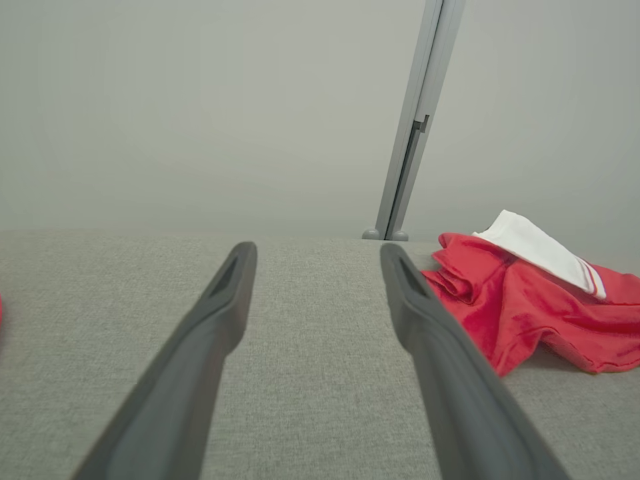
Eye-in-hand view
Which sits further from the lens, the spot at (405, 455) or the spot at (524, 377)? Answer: The spot at (524, 377)
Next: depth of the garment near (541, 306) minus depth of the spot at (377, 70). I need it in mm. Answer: Approximately -281 mm
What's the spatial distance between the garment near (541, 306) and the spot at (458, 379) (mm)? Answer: Approximately 307 mm
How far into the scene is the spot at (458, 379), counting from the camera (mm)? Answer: Approximately 62 mm
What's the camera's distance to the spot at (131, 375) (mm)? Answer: Approximately 215 mm
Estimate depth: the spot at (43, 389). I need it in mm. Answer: Approximately 199 mm
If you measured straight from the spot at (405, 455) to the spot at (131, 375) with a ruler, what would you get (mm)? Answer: Approximately 178 mm
